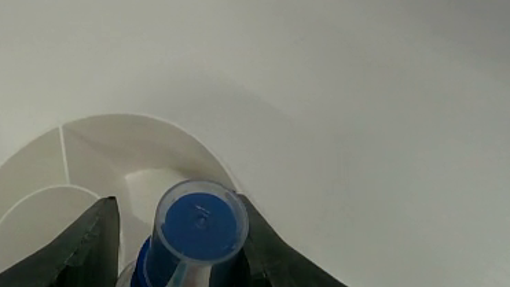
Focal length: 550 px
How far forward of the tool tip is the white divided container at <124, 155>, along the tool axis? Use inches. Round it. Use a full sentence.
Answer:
Only counting the approach direction, the white divided container at <124, 155> is forward of the fingertip plane by 3 in.
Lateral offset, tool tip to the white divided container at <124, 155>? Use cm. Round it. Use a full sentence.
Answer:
Laterally, the white divided container at <124, 155> lies away from the gripper tips by 3 cm left.
